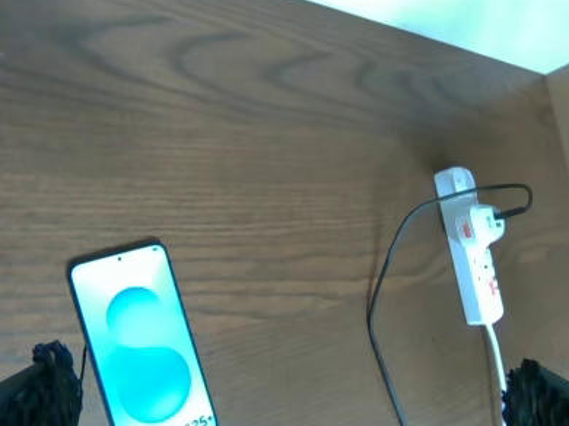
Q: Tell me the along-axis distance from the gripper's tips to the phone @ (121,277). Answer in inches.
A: 8.9 inches ahead.
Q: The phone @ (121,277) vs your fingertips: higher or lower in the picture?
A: In the picture, the phone @ (121,277) appears higher than the fingertips.
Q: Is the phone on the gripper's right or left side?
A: For the phone, it's left.
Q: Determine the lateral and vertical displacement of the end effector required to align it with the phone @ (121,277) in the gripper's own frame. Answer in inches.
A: Go 5.1 inches to the left and 4.7 inches down.
